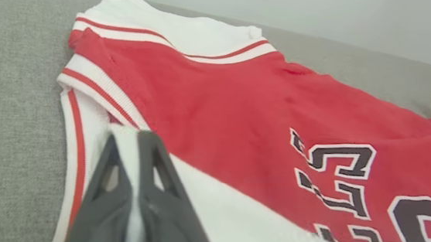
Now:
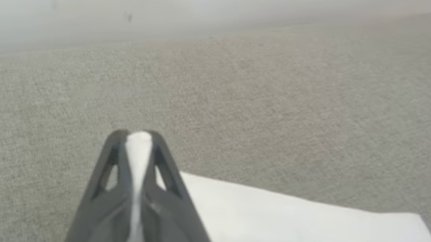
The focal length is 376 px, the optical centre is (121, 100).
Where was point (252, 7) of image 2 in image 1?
out of view
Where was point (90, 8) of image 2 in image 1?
out of view
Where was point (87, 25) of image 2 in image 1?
out of view
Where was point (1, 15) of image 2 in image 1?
out of view
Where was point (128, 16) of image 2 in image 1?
out of view
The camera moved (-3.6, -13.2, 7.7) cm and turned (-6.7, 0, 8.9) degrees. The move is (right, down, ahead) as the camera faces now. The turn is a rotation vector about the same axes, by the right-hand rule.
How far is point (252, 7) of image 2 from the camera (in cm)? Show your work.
In image 1: out of view, so can't triangulate
Depth ≈ 46.9 cm
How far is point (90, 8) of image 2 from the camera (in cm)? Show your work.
In image 1: out of view, so can't triangulate
Depth ≈ 39.4 cm
